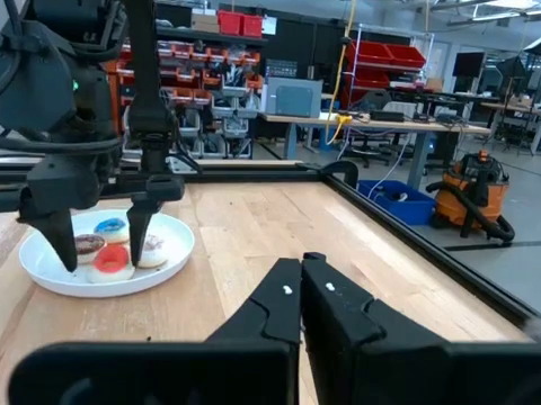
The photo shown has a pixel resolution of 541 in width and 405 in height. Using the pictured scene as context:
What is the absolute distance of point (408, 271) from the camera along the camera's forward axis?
48.4cm

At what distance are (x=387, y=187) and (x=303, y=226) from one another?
259.7cm

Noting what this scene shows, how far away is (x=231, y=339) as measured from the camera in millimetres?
58

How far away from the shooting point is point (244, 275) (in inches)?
17.39

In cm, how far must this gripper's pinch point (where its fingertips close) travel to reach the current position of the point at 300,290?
2.9

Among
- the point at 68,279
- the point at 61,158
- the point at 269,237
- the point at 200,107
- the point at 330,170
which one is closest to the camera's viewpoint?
the point at 61,158

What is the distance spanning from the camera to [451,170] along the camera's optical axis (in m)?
2.889

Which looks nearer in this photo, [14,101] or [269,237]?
[14,101]

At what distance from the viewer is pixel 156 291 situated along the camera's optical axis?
39.4 cm

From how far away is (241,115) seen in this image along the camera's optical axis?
91.99 inches

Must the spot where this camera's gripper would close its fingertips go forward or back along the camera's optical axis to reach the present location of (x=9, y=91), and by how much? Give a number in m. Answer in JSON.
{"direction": "forward", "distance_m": 0.143}

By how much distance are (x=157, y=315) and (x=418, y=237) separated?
391 mm

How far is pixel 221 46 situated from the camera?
91.64 inches

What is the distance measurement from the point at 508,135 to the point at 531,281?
3.855 metres

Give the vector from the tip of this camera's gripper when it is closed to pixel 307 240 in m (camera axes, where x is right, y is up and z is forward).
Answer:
(0.046, -0.038, 0.440)

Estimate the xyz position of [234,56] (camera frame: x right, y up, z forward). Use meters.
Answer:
(-0.227, 0.934, 2.327)

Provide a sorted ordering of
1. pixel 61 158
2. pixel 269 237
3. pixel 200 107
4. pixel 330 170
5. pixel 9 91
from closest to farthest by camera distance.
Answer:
pixel 9 91
pixel 61 158
pixel 269 237
pixel 330 170
pixel 200 107

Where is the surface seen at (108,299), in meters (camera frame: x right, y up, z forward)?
(-0.167, -0.101, 0.371)

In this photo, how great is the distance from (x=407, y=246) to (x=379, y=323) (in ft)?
1.741

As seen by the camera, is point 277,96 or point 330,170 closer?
point 330,170

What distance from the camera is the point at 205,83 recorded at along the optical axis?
7.598 ft

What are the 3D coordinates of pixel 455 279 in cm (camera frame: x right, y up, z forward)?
(23.9, -9.9, 47.1)

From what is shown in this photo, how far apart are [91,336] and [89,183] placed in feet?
0.448

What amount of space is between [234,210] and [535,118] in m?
5.801

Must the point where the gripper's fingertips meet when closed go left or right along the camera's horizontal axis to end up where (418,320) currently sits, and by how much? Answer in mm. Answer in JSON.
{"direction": "right", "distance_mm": 149}

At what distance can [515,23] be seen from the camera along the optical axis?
5099 mm

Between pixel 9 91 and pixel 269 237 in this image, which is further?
pixel 269 237
